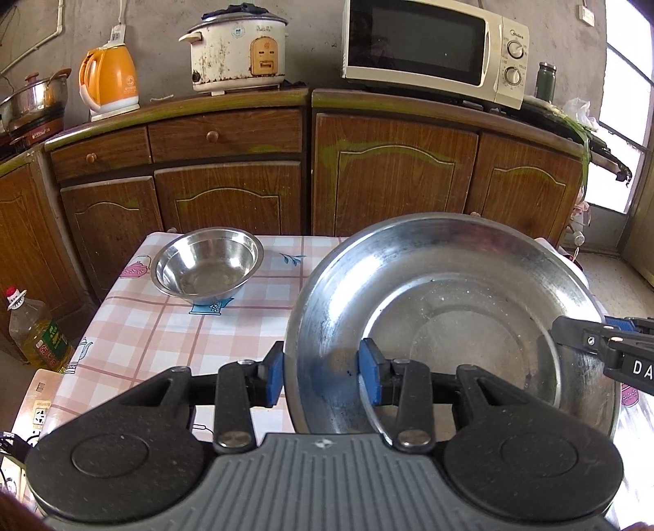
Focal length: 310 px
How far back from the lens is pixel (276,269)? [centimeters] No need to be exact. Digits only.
48

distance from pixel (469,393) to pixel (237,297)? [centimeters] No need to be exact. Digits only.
39

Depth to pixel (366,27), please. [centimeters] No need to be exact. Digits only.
50

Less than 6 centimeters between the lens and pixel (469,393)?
No

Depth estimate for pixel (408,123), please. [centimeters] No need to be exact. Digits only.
57

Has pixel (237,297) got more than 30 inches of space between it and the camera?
No

